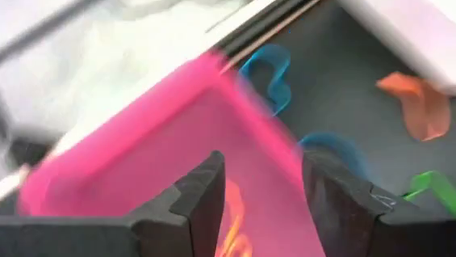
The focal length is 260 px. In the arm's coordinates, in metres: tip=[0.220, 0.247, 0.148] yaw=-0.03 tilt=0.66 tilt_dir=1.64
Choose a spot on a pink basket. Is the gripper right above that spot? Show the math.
Pink basket: pixel (194, 117)
Where the gripper would land: (264, 183)
Gap right in the image ≈ -0.070 m
Gap up in the image ≈ 0.066 m
Image right, in the arm's axes = (cos(yaw), sin(yaw)) = (cos(-0.03), sin(-0.03)) = (1.000, -0.030)
Image up, in the arm's axes = (-sin(yaw), cos(yaw)) = (0.030, 1.000)
Move = gap right × image right + gap up × image up = -0.070 × (1.000, -0.030) + 0.066 × (0.030, 1.000) = (-0.068, 0.068) m
New position = tip + move = (0.220, 0.247) + (-0.068, 0.068) = (0.152, 0.315) m
Length of the move = √((-0.068)² + 0.068²) = 0.096 m
Lined up (within 0.02 m)? 0.096 ≥ 0.02, so no
